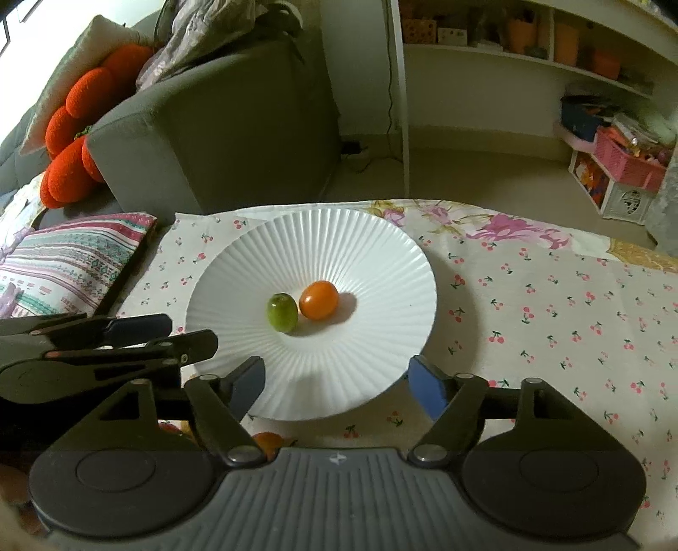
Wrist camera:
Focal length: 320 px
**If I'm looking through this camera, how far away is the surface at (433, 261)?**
31.2 cm.

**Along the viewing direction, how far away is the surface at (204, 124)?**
Close to 36.9 cm.

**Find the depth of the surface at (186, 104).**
Maybe 32.7 cm.

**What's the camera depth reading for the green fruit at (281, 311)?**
About 25.8 cm from the camera.

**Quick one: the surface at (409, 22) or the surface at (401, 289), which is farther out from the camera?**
The surface at (409, 22), by depth.

